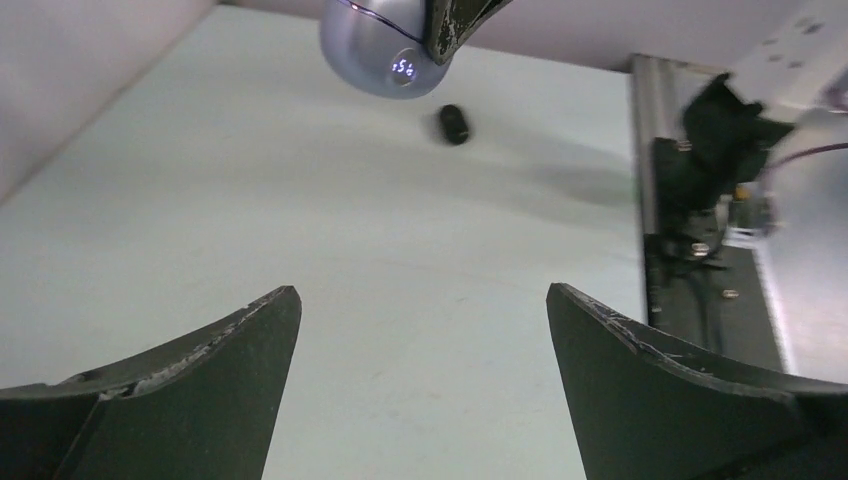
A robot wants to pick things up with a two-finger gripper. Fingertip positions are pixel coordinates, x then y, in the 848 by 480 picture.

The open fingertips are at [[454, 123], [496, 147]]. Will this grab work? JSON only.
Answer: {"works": false, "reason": "finger_hits_object"}

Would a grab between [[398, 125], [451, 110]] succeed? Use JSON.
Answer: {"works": false, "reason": "slips"}

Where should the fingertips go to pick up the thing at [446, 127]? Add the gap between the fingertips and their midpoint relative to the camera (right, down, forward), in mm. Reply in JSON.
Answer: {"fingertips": [[432, 131], [472, 125]], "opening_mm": 56, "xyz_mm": [33, -148, 573]}

